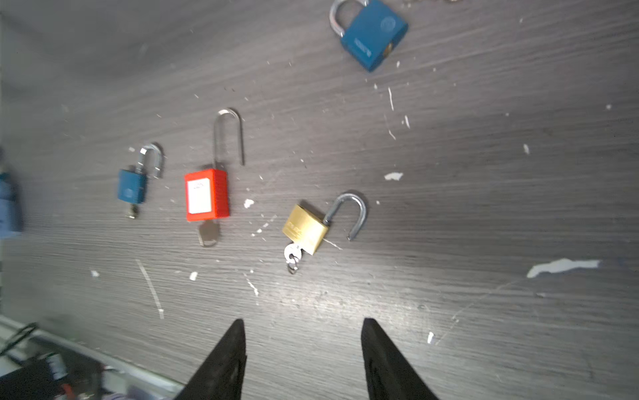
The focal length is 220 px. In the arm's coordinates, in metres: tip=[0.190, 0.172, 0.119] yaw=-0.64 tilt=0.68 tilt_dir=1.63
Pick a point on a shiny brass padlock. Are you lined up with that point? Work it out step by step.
Shiny brass padlock: pixel (304, 228)
Where the gripper would land, going straight down: (360, 271)
Error right in the image ≈ -0.044 m
Error up in the image ≈ 0.033 m
Image right, in the arm's axes = (cos(yaw), sin(yaw)) = (cos(-0.64), sin(-0.64)) = (0.802, -0.597)
Image up, in the arm's axes = (-sin(yaw), cos(yaw)) = (0.597, 0.802)
Move = error right · image right + error up · image up = -0.044 · (0.802, -0.597) + 0.033 · (0.597, 0.802) = (-0.016, 0.053) m
New position = tip + move = (0.190, 0.172) + (-0.016, 0.053) = (0.174, 0.225) m
Distance to move = √((-0.016)² + 0.053²) = 0.055 m
Lined up (within 0.02 m)? 0.055 ≥ 0.02, so no
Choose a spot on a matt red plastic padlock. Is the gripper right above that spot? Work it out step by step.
Matt red plastic padlock: pixel (206, 196)
Where the gripper would land, going straight down: (360, 271)
Error right in the image ≈ -0.140 m
Error up in the image ≈ 0.061 m
Image right, in the arm's axes = (cos(yaw), sin(yaw)) = (cos(-0.64), sin(-0.64)) = (0.802, -0.597)
Image up, in the arm's axes = (-sin(yaw), cos(yaw)) = (0.597, 0.802)
Move = error right · image right + error up · image up = -0.140 · (0.802, -0.597) + 0.061 · (0.597, 0.802) = (-0.076, 0.133) m
New position = tip + move = (0.190, 0.172) + (-0.076, 0.133) = (0.114, 0.305) m
Distance to move = √((-0.076)² + 0.133²) = 0.153 m
Lined up (within 0.02 m)? 0.153 ≥ 0.02, so no
